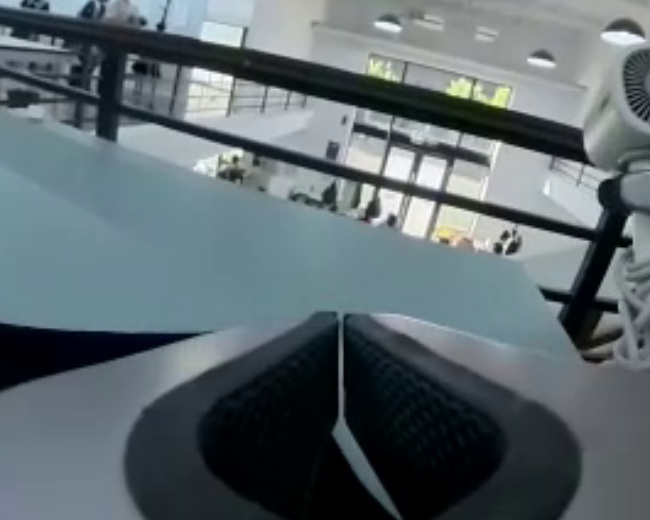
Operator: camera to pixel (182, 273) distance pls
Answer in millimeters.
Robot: It's 438 millimeters away.
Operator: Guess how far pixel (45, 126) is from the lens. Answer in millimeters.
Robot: I'd say 720 millimeters.
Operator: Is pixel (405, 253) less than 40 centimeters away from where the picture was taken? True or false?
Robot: False.
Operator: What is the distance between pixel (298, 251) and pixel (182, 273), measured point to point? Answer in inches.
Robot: Just about 7.0 inches.
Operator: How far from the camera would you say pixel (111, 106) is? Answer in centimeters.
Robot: About 95.4 centimeters from the camera.
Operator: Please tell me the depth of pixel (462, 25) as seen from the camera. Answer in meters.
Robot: The camera is 5.144 meters from pixel (462, 25).
